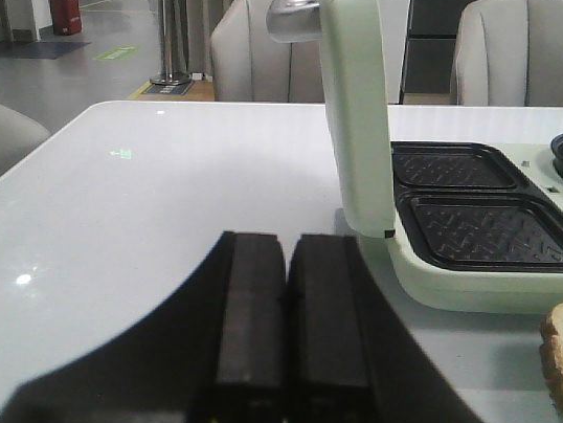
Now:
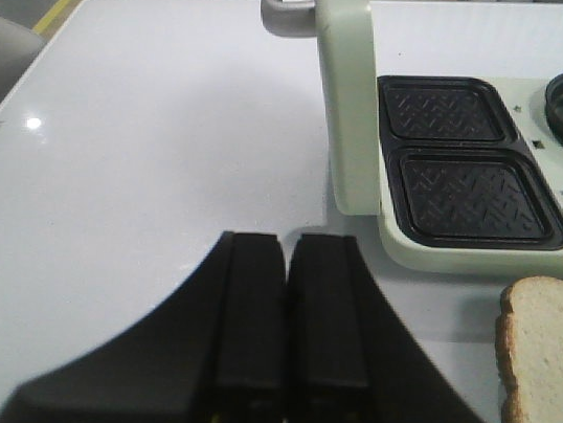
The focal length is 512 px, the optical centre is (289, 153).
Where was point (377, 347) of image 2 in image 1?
on the gripper
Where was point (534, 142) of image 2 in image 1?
[547, 189]
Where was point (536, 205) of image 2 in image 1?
[562, 238]
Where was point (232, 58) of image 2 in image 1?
[235, 144]
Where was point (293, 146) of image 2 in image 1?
[297, 210]
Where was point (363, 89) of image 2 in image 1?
[371, 62]
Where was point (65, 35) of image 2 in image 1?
[71, 129]
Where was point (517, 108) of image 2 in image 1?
[525, 163]
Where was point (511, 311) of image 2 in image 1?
[555, 333]
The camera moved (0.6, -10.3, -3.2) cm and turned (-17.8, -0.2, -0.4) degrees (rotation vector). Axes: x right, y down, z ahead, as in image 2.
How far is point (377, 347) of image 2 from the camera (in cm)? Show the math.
In image 1: it moves with the camera, so can't triangulate
Depth by eye ≈ 7.9 cm
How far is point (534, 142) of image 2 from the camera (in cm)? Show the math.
In image 1: (547, 189)
Lens distortion: small
Corrected for the turn = (547, 189) rotated by (17.8, 0.2, 0.4) degrees = (556, 29)
Disparity in y = 29 - 142 = -113 px
Pixels from centre = 29 - 153 = -124 px
Depth = (focal length · move down - pixels from centre · move ahead) / disparity = (512 · (-10.3) - (-124) · (-3.2)) / (-113) = (-5273.6 - 396.8) / (-113) = -5670.4 / (-113) = 50.2 cm
